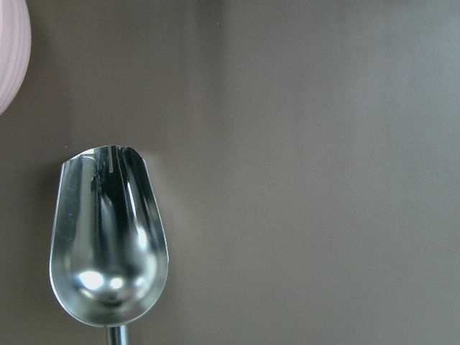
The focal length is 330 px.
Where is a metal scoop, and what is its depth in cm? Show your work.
Position in the image: (109, 259)
Opposite edges: (103, 325), (120, 146)
Span in the image = sqrt((120 - 103)**2 + (325 - 146)**2) = 180 px
Real span ~ 14.8 cm
Depth = focal length * real span / span in the image = 330 * 14.8 / 180 = 27.1 cm
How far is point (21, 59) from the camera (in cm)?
23.7
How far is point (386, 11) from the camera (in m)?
0.288
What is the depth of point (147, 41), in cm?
28.7
